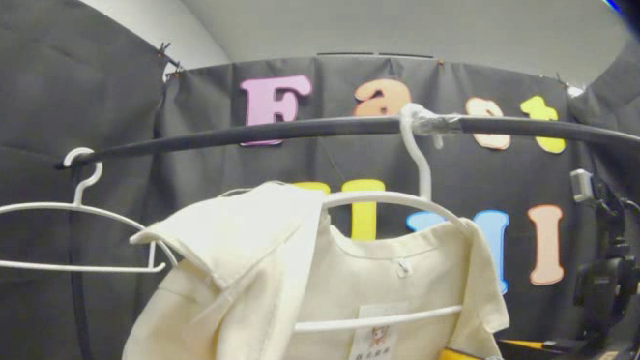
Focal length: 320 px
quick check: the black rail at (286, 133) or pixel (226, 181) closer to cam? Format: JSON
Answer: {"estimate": "black rail at (286, 133)"}
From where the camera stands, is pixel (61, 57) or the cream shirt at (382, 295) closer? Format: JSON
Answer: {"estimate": "cream shirt at (382, 295)"}
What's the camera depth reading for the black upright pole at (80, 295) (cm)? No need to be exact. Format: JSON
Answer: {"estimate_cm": 35}
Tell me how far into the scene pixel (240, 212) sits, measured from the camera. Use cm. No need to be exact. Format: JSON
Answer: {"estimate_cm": 16}
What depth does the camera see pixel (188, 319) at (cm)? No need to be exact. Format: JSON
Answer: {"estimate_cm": 13}
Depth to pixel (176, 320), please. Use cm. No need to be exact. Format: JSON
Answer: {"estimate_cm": 13}
